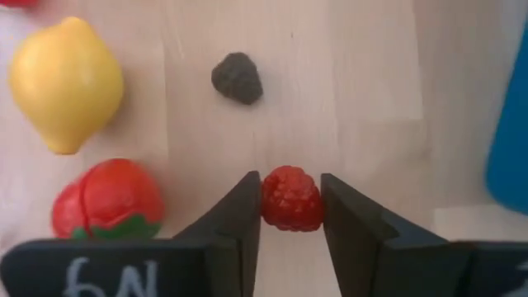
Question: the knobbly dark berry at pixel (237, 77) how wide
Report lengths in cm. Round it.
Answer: 3 cm

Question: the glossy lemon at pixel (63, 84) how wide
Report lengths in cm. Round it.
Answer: 5 cm

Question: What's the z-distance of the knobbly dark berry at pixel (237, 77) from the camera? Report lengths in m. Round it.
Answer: 0.13 m

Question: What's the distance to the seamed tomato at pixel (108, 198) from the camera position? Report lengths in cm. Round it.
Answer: 11 cm

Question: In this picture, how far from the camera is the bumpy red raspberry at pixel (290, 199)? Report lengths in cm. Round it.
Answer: 9 cm

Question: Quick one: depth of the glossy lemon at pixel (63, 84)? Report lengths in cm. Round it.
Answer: 11 cm

